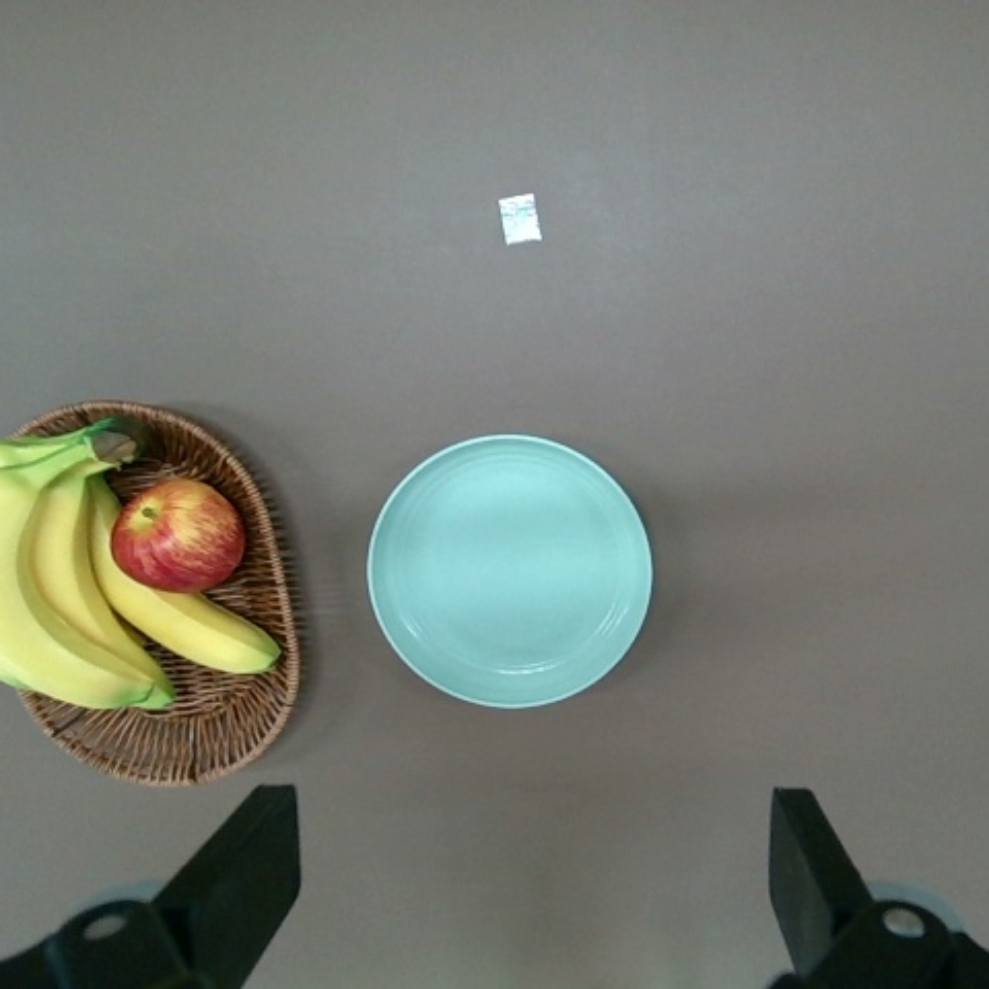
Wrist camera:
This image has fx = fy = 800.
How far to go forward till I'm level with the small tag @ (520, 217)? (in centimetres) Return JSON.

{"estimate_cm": 38.7}

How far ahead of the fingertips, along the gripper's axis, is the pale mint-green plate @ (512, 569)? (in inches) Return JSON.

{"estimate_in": 16.3}

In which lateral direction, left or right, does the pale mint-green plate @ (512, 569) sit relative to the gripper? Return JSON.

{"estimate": "left"}

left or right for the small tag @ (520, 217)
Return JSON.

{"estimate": "left"}

